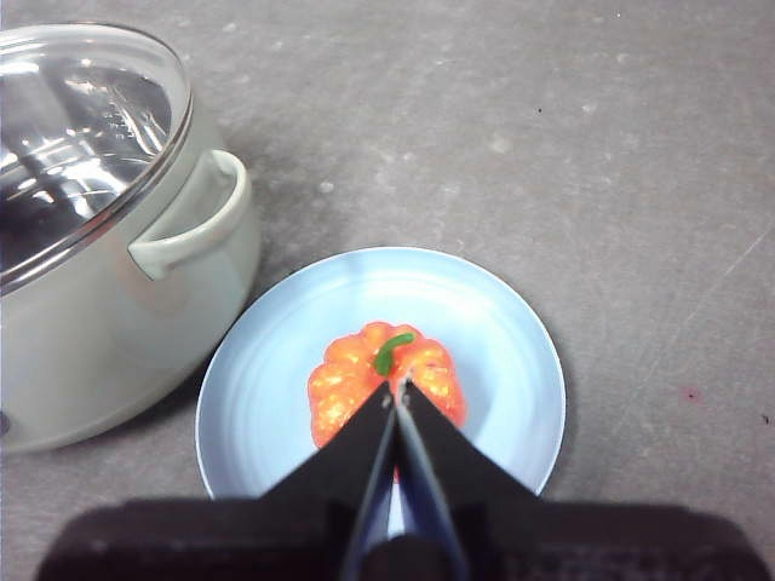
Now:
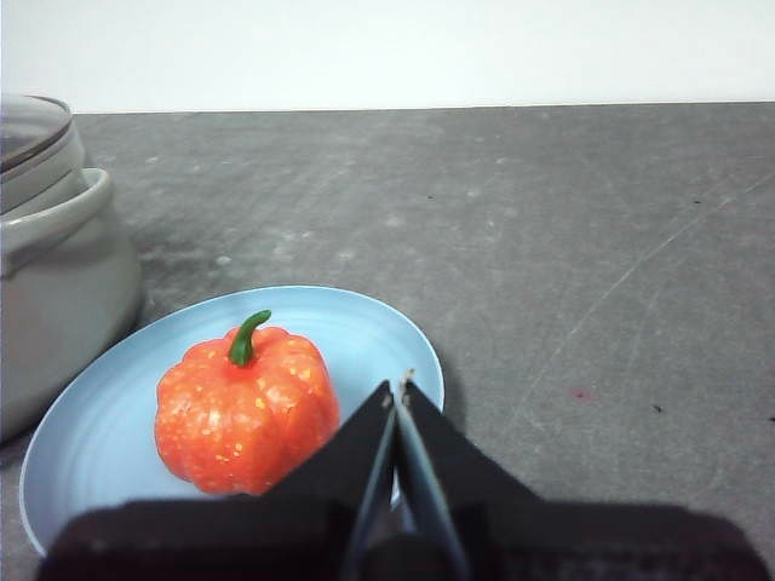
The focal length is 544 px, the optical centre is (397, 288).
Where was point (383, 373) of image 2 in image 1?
[498, 350]
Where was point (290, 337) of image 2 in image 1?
[425, 346]
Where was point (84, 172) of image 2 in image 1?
[214, 153]
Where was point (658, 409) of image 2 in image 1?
[765, 420]
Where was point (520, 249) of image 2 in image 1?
[639, 199]
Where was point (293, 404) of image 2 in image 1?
hidden
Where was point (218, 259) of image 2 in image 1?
[321, 185]
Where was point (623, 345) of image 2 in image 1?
[740, 340]
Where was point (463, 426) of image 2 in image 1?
[575, 419]
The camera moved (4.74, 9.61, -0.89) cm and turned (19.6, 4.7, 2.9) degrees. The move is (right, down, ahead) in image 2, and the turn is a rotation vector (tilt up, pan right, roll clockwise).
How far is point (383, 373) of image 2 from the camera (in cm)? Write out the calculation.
In image 1: (498, 350)
Lens distortion: small
Corrected for the turn = (498, 350) rotated by (-19.6, -4.7, -2.9) degrees = (468, 547)
Disparity in y = 547 - 373 = 174 px
Pixels from centre = 547 - 288 = 259 px
Depth = (focal length × move down - pixels from centre × move ahead) / disparity = (544 × 9.61 - 259 × (-0.89)) / 174 = (5227.84 - (-230.51)) / 174 = 5458.35 / 174 = 31.4 cm
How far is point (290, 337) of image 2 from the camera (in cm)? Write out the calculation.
In image 1: (425, 346)
Lens distortion: small
Corrected for the turn = (425, 346) rotated by (-19.6, -4.7, -2.9) degrees = (389, 549)
Disparity in y = 549 - 337 = 212 px
Pixels from centre = 549 - 288 = 261 px
Depth = (focal length × move down - pixels from centre × move ahead) / disparity = (544 × 9.61 - 261 × (-0.89)) / 212 = (5227.84 - (-232.29)) / 212 = 5460.13 / 212 = 25.8 cm
